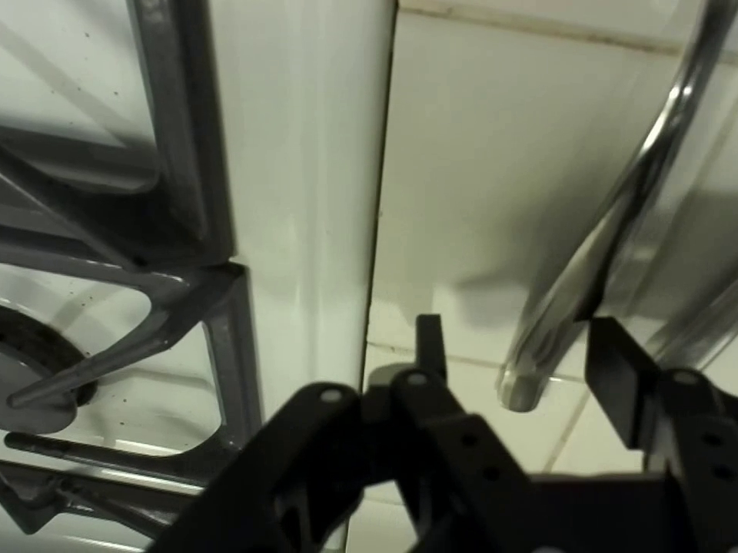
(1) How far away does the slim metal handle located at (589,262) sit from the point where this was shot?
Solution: 15.6 cm
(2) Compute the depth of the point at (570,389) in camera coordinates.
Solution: 20.0 cm
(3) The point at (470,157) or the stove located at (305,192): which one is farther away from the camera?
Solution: the stove located at (305,192)
